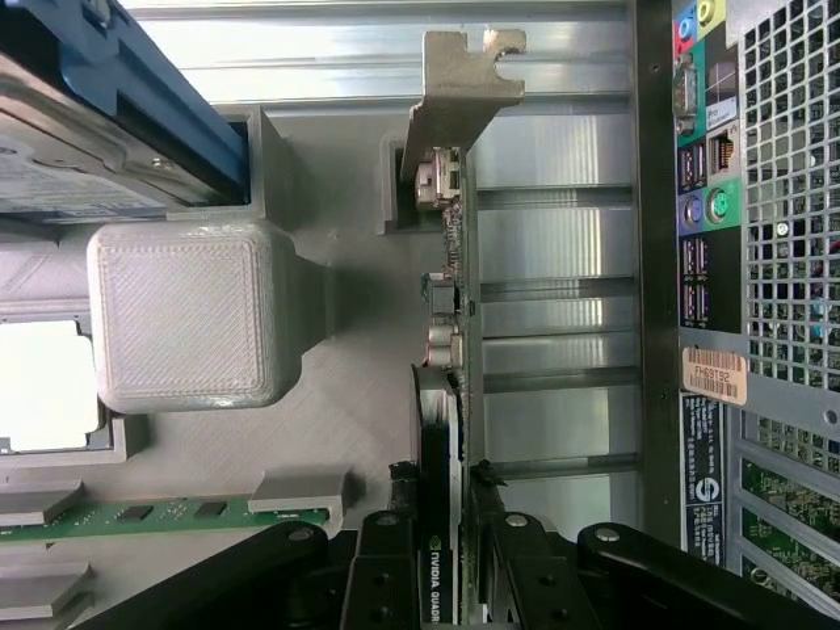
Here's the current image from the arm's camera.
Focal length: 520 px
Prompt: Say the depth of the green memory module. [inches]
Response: 7.9 inches, roughly.

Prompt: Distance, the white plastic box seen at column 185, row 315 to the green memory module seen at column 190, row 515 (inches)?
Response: It's about 6.2 inches.

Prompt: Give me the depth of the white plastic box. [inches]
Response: The white plastic box sits about 3.0 inches away.

